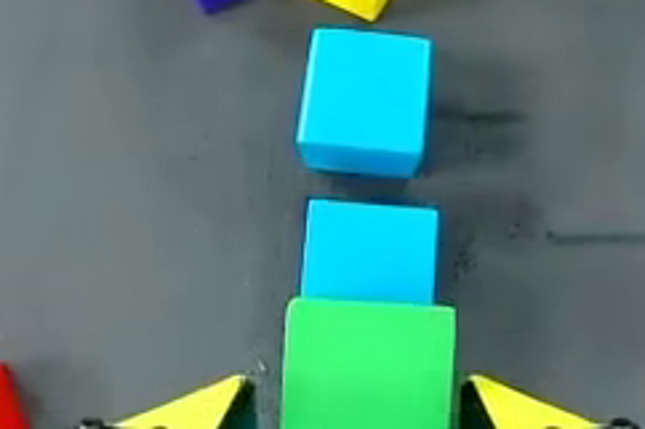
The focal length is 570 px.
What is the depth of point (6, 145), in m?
0.157
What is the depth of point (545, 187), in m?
0.161
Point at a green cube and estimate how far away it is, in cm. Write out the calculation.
Pixel: (369, 366)
Edge pixels: (282, 379), (453, 387)
Apparent size = sqrt((453 - 282)^2 + (387 - 379)^2) = 171 px
Real size ≈ 2.9 cm
Distance from the camera = focal length * real size / apparent size = 570 * 2.9 / 171 = 9.7 cm
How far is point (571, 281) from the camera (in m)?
0.156
